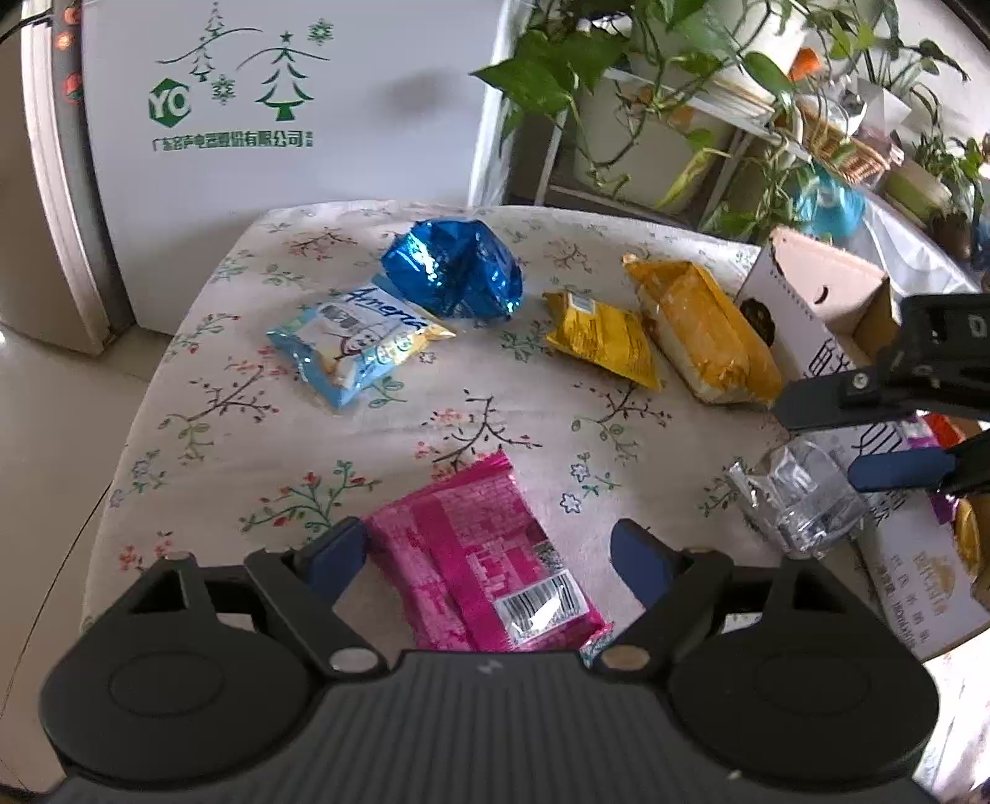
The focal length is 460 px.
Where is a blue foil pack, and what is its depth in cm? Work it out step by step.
Pixel: (451, 266)
Edge pixels: (450, 317), (453, 218)
Span in pixels = √((453 - 450)² + (317 - 218)²) = 99 px
Real span ≈ 5.5 cm
Distance from the camera = focal length · real span / span in pixels = 460 · 5.5 / 99 = 25.6 cm
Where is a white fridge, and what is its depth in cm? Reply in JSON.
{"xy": [224, 110], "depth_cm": 31.3}
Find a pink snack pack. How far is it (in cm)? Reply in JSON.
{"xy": [476, 571], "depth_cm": 14.8}
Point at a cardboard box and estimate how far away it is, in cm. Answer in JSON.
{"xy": [826, 302], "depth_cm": 30.7}
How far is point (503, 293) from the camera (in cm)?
24.5
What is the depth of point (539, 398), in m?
0.23
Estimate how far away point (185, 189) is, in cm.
38.1
